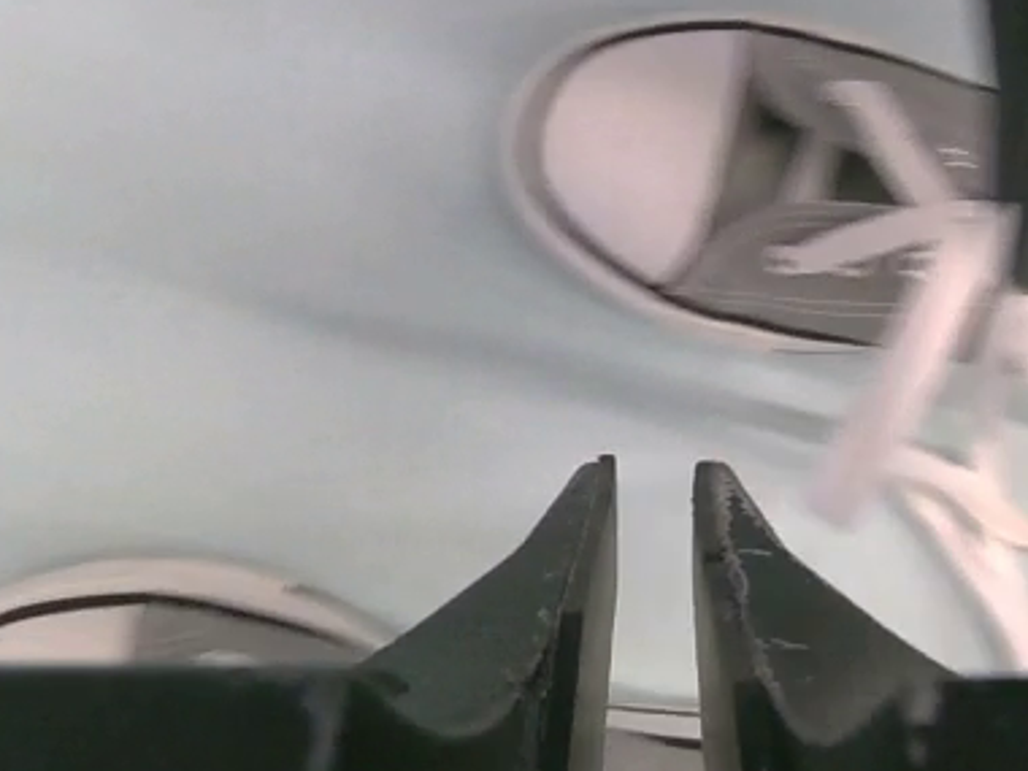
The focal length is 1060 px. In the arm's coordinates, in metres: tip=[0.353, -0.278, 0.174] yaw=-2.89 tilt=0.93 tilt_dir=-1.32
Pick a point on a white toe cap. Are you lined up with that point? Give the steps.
White toe cap: pixel (639, 125)
Spot straight below the gripper: (657, 451)
Offset right in the image ≈ -0.003 m
Offset up in the image ≈ 0.083 m
Image right, in the arm's axes = (cos(yaw), sin(yaw)) = (cos(-2.89), sin(-2.89)) = (-0.969, -0.249)
Image up, in the arm's axes = (-sin(yaw), cos(yaw)) = (0.249, -0.969)
Move = offset right × image right + offset up × image up = -0.003 × (-0.969, -0.249) + 0.083 × (0.249, -0.969) = (0.024, -0.080) m
Target = tip + move = (0.353, -0.278) + (0.024, -0.080) = (0.377, -0.358) m
Distance to move = √(0.024² + (-0.080)²) = 0.084 m
Lined up (within 0.02 m)? 0.084 ≥ 0.02, so no
